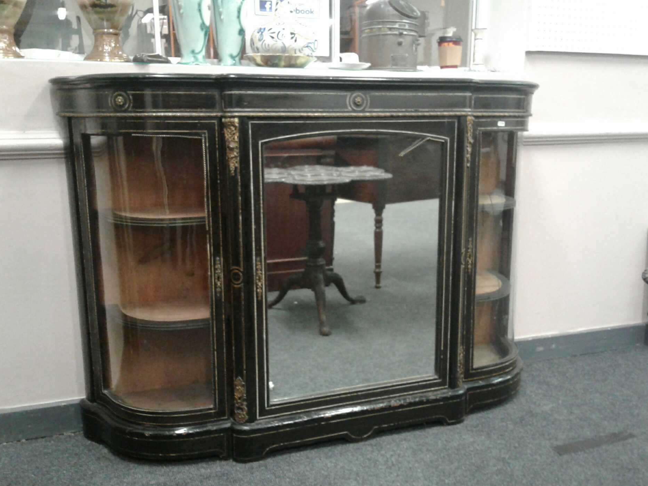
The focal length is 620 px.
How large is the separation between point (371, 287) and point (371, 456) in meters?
0.46

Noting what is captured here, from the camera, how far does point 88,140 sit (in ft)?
5.25

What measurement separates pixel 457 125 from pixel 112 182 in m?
0.93

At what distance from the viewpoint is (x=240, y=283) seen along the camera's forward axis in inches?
62.6

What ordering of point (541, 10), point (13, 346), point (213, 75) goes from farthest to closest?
point (541, 10) → point (13, 346) → point (213, 75)

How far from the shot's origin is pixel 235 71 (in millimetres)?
1753

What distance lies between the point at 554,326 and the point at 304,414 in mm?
1146

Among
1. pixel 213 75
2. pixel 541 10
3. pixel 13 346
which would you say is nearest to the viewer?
pixel 213 75

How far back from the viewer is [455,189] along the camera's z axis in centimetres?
173

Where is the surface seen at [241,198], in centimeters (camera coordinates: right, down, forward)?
(-20, -11, 154)

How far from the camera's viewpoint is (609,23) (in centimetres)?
217

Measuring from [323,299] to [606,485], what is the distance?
86cm

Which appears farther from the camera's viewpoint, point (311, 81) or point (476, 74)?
point (476, 74)

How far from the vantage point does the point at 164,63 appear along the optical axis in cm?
171

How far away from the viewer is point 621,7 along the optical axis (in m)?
2.18

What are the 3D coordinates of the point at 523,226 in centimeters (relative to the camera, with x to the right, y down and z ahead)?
(71, -6, 221)

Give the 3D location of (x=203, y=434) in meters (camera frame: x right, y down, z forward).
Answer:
(-0.32, 0.51, 1.64)

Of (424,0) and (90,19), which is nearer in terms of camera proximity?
(90,19)

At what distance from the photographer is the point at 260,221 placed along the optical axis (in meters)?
1.57

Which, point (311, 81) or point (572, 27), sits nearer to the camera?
point (311, 81)

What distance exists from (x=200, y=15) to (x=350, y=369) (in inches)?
42.2

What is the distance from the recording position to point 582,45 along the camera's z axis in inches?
84.3

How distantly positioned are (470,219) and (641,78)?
1038 millimetres
